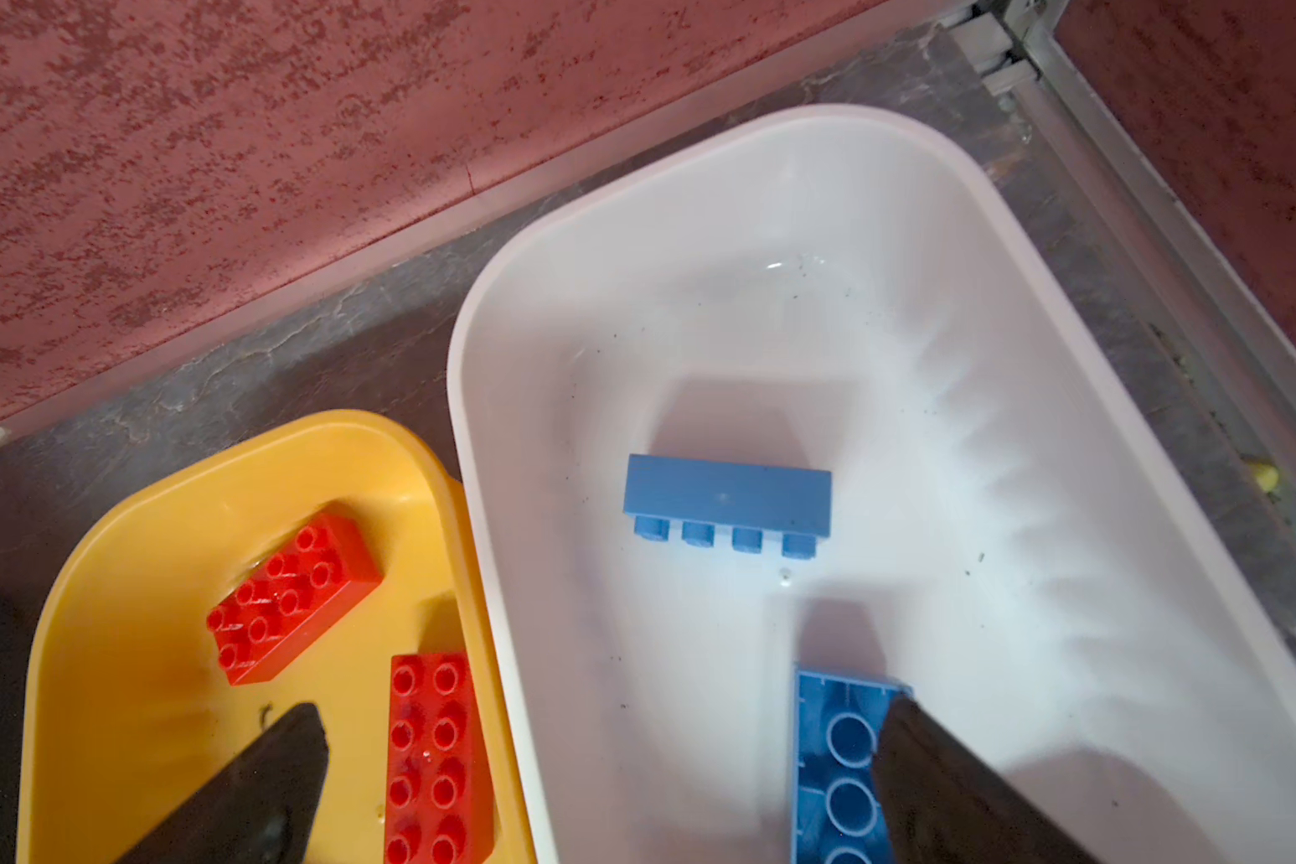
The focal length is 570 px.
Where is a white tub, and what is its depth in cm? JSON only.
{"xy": [756, 216], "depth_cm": 20.0}
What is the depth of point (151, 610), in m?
0.222
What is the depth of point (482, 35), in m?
0.232
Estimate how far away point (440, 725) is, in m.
0.193
